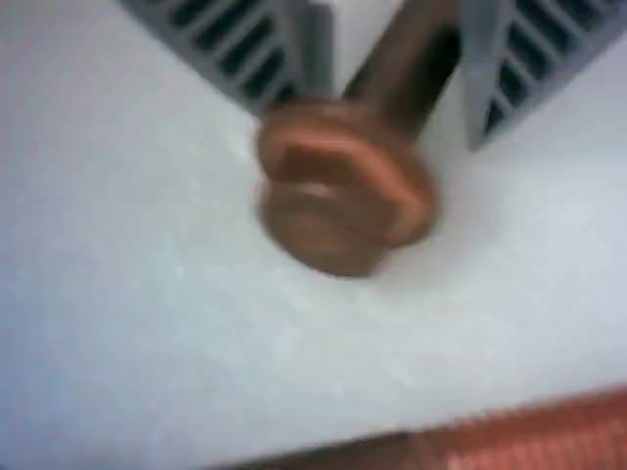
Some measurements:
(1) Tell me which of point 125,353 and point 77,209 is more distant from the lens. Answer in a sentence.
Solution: Given point 125,353 and point 77,209, the farther one from the lens is point 125,353.
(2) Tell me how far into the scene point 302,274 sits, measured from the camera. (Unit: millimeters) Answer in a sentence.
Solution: The estimated depth of point 302,274 from the camera is 139mm.
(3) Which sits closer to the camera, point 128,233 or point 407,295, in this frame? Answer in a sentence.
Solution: Looking at point 128,233 and point 407,295, what sits nearer the lens is point 128,233.
